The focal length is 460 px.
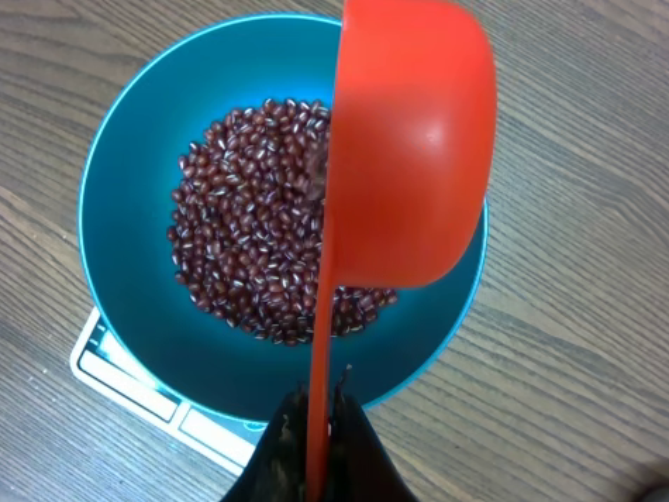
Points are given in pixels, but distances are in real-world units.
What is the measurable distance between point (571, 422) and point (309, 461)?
0.279 metres

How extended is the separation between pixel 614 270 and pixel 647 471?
129 mm

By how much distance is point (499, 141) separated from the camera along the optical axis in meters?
0.282

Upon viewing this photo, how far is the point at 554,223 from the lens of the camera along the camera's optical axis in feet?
0.930

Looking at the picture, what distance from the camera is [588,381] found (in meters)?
0.286

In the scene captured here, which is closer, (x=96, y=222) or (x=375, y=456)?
(x=375, y=456)

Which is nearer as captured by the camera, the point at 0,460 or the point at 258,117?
the point at 258,117

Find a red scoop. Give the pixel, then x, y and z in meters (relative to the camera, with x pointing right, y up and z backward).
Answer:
(413,154), at (0.013, 0.016, -0.074)

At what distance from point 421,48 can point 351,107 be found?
1.6 cm

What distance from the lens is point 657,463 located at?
0.941ft

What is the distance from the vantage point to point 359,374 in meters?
0.208

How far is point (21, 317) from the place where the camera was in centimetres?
28.9

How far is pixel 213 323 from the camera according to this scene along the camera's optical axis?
0.232m

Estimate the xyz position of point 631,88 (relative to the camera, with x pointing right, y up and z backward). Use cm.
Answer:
(18.4, 10.1, -28.1)

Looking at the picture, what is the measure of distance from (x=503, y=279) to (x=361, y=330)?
0.349ft

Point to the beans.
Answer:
(244, 224)

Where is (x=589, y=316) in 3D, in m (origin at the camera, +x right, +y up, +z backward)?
(0.159, -0.041, -0.285)

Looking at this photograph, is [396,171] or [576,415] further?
[576,415]

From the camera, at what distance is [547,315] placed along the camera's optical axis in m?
0.285
